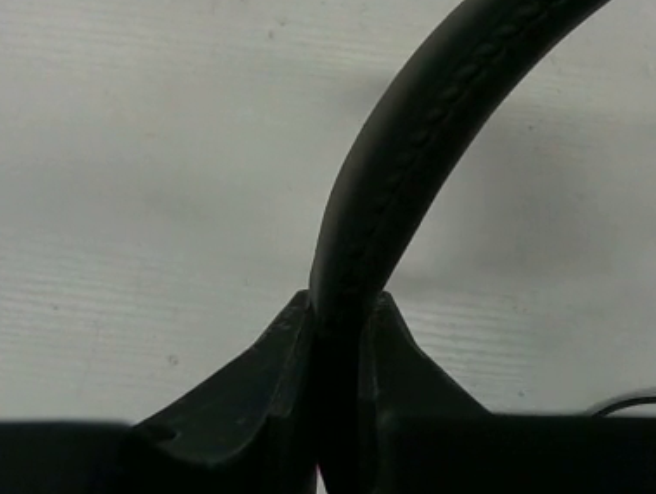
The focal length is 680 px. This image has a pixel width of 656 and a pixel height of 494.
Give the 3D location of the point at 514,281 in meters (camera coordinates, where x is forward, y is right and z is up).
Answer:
(0.303, 0.085, -0.016)

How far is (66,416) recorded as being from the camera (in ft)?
0.97

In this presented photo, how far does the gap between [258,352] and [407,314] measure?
0.20 m

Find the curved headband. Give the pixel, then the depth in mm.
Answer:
[504, 16], 105 mm

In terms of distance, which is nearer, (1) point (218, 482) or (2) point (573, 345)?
(1) point (218, 482)

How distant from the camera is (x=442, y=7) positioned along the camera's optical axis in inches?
11.17

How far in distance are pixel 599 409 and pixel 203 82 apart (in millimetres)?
235

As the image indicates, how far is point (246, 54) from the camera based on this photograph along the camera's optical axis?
0.28m

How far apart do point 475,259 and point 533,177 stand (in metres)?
0.04

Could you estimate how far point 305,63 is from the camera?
28.3cm

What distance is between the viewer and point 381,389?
0.09 meters

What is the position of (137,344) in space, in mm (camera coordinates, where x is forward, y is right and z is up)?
(295, -81, -41)

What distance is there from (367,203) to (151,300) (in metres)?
0.20

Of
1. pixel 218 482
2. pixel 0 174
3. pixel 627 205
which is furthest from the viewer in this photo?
pixel 627 205

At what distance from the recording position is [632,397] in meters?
0.32

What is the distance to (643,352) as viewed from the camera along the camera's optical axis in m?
0.31

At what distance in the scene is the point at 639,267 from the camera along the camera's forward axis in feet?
1.01
